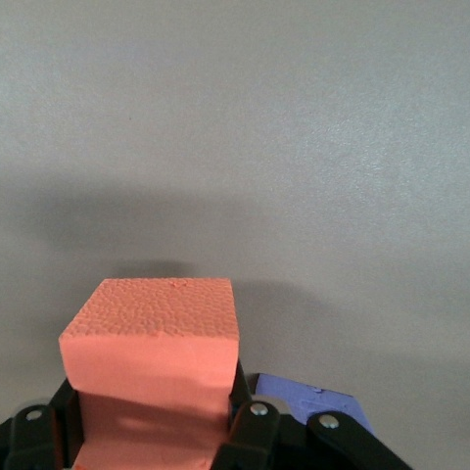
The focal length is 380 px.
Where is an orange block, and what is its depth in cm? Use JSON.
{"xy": [149, 348], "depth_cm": 11.7}
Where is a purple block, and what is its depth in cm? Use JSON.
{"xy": [305, 400], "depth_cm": 21.1}
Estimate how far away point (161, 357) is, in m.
0.118
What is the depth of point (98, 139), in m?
0.224
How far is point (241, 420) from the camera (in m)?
0.109
